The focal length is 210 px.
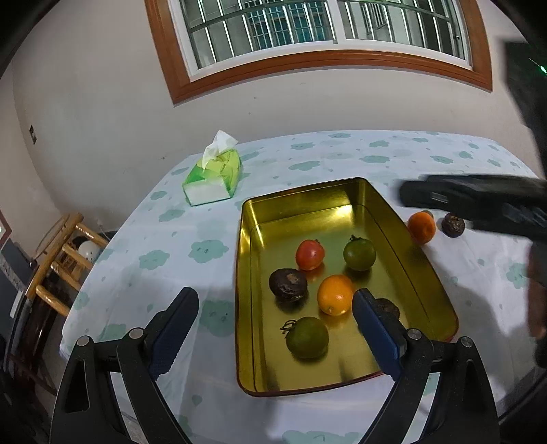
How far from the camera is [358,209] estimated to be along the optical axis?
292mm

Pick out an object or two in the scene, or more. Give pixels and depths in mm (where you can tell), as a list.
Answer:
- dark fruit (453, 224): 206 mm
- red tomato (309, 254): 223 mm
- wooden stool (58, 260)
- green tissue box (214, 178): 367 mm
- gold metal tray (403, 239): 194 mm

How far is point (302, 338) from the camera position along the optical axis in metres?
0.151

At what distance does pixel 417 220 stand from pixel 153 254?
0.398 metres

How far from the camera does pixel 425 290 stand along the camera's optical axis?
0.518ft

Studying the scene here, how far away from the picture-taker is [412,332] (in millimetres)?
66

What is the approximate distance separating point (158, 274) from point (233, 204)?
0.181 meters

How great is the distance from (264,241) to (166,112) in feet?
2.944

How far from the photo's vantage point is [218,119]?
788mm

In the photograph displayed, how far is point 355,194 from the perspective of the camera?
0.287 meters

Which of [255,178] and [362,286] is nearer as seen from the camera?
[362,286]

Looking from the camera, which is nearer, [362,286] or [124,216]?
[362,286]

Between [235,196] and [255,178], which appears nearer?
[235,196]

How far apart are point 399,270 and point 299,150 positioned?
39.4cm

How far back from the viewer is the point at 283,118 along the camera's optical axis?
2.480ft

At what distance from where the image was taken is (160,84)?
0.675 m

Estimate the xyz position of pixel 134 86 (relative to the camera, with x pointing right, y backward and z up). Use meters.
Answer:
(-0.686, -0.670, 0.709)

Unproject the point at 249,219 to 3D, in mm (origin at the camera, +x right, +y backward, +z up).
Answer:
(-34, -282, 16)
